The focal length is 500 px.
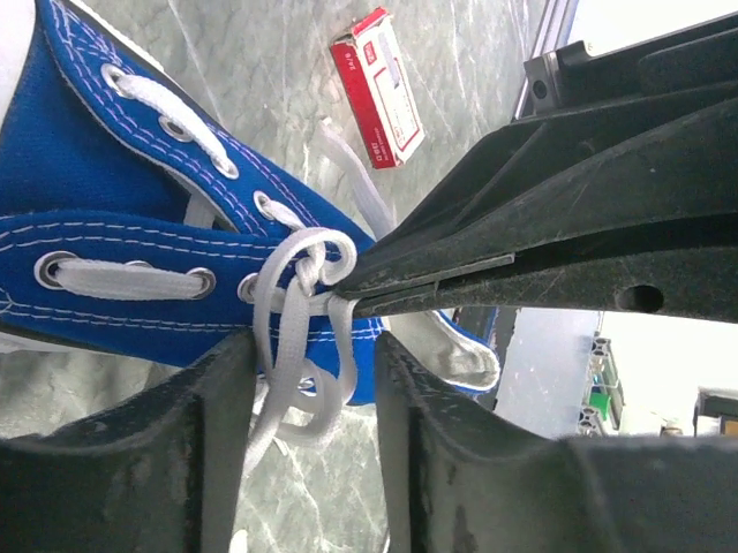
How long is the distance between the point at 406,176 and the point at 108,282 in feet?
0.737

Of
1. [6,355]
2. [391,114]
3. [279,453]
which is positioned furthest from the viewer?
[391,114]

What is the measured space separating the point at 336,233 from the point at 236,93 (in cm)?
9.3

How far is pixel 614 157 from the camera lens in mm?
109

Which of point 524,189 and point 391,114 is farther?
point 391,114

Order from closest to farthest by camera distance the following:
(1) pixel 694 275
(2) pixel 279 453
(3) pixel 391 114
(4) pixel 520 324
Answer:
(1) pixel 694 275 < (2) pixel 279 453 < (3) pixel 391 114 < (4) pixel 520 324

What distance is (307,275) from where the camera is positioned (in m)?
0.140

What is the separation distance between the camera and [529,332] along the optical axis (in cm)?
52.7

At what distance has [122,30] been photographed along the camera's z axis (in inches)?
6.09

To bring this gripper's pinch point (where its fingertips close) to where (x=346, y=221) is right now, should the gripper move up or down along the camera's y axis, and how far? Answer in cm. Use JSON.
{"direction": "up", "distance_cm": 3.7}

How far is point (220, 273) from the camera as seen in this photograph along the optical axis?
0.128m

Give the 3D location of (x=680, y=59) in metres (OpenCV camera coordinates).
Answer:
(0.069, -0.048, 0.115)

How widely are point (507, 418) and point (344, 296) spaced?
1.280 feet

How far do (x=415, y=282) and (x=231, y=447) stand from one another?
0.064 meters

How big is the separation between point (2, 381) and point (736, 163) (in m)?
0.182

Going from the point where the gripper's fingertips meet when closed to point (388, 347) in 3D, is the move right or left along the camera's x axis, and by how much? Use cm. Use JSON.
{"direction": "right", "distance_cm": 2.1}

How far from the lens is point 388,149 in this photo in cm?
26.4

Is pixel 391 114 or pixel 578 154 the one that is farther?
pixel 391 114

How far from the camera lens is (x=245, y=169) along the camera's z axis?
0.469 ft

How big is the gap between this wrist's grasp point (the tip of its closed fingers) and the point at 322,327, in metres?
0.005

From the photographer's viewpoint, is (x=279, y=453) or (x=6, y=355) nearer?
(x=6, y=355)

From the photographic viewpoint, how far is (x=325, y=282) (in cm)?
14.6

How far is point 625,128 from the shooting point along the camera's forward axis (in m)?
0.127

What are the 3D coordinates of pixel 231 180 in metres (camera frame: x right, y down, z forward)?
(-0.038, -0.027, 0.135)

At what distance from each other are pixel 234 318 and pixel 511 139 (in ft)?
0.332

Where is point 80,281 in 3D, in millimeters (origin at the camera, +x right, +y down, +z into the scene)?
(-63, 1, 104)

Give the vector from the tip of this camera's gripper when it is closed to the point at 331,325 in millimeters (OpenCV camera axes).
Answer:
(5, -4, 2)
